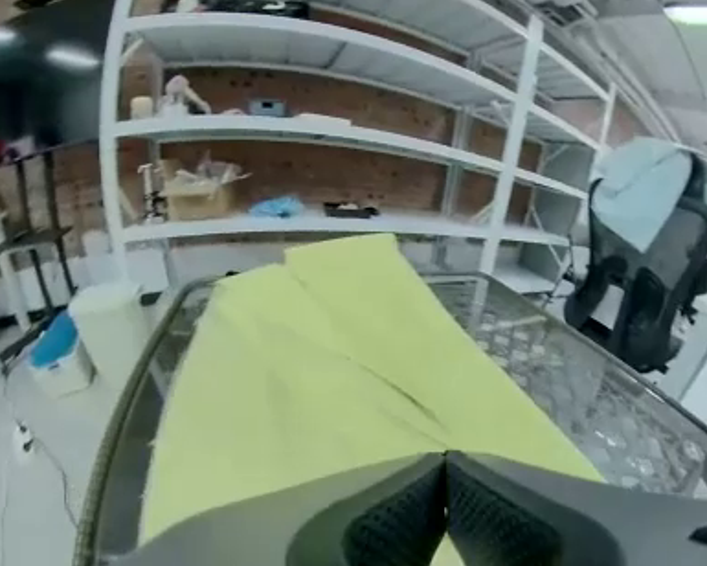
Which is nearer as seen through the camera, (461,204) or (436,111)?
(436,111)

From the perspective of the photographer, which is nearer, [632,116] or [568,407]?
[568,407]

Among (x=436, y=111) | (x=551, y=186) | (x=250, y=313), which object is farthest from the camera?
(x=436, y=111)

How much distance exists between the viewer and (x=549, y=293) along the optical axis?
6.392ft

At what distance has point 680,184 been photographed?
0.423 metres

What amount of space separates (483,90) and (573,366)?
166.8cm

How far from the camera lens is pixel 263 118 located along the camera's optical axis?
1.075 metres

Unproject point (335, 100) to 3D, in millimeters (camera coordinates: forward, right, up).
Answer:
(1673, -169, 1153)

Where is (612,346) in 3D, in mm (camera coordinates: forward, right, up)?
(681, 905, -209)

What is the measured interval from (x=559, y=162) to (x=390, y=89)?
1.624 m

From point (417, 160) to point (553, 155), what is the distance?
1354 mm

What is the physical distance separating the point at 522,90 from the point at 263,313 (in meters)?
1.787

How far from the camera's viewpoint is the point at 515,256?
2484 millimetres

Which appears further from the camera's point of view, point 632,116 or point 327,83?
point 632,116

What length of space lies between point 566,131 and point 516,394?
84.71 inches

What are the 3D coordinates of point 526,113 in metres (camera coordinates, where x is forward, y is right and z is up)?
(1.309, 0.933, 1.054)

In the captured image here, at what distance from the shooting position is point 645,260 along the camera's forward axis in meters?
0.604

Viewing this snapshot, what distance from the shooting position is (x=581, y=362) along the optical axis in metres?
0.297

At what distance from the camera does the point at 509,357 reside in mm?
325

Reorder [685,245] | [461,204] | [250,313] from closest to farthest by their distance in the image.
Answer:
[250,313], [685,245], [461,204]

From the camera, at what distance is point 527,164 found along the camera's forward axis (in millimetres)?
2155

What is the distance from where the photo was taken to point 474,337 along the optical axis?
0.373 m

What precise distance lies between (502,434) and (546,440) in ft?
0.129
